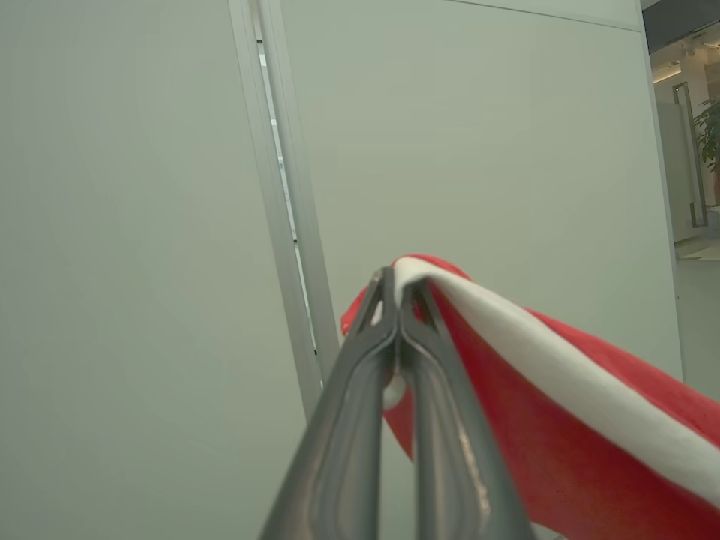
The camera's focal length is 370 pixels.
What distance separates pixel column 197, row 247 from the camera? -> around 51.9 cm
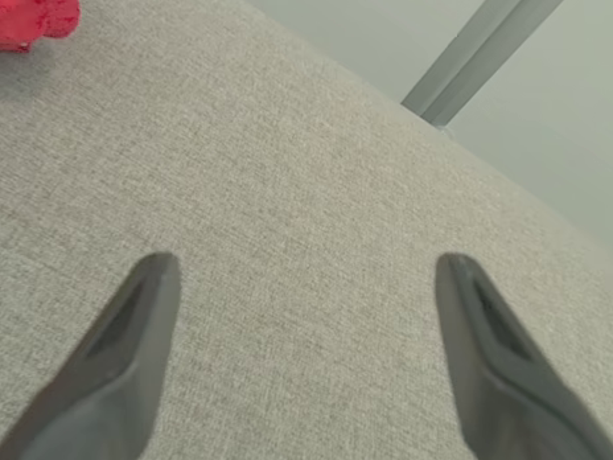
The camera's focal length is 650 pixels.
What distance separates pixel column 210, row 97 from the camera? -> around 30.2 cm
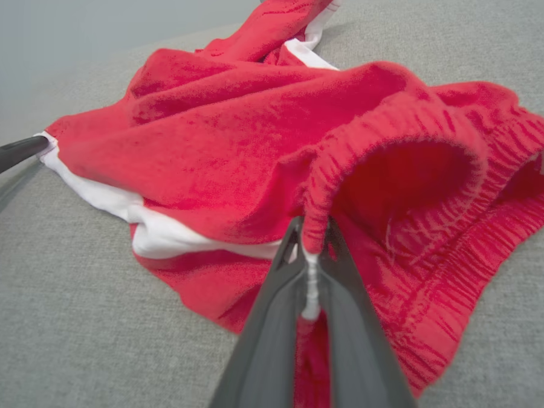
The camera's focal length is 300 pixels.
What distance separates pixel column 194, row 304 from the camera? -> around 13.1 cm
